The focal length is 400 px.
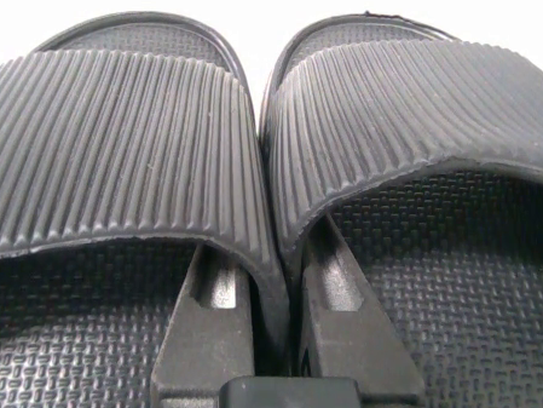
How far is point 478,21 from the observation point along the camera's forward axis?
0.34 metres

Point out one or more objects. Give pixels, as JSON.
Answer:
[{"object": "ribbed black slippers", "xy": [93, 149]}]

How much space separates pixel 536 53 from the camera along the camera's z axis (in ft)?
1.07

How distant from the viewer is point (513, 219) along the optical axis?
0.450 feet

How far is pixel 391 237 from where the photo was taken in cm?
11.8

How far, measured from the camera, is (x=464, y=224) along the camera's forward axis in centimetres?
13.5
